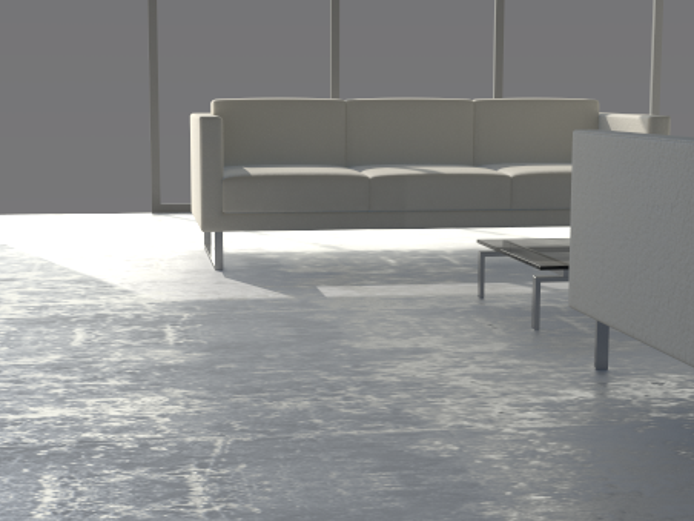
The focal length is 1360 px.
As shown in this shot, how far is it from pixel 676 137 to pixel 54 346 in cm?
179

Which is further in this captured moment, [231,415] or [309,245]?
[309,245]

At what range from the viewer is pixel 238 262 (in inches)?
218

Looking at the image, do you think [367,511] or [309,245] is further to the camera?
[309,245]

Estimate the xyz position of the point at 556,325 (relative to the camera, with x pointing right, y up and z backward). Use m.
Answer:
(0.62, -0.19, -4.05)

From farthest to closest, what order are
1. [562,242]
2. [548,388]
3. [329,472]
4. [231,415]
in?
1. [562,242]
2. [548,388]
3. [231,415]
4. [329,472]

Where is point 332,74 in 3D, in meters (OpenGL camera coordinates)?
(-0.08, 1.06, -7.78)

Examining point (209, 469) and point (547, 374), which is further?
point (547, 374)

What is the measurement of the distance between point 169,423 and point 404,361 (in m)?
0.84

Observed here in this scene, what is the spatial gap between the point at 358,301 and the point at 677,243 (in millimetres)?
1900

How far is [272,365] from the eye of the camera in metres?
3.45

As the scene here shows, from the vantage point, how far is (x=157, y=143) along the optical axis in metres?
7.68

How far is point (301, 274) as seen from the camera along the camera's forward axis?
5169 millimetres

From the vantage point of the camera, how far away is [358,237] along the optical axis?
6.49 metres

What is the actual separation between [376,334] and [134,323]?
74cm

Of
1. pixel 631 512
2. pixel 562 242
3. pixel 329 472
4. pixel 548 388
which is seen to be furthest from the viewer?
pixel 562 242

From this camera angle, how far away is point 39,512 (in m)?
2.23

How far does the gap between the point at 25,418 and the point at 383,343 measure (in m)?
1.18

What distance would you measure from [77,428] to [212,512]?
66 cm

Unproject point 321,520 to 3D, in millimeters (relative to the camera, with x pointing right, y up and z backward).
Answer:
(-41, -420, -2194)

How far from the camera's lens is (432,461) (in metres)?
2.55

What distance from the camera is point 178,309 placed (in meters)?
4.32

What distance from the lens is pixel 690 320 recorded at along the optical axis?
104 inches
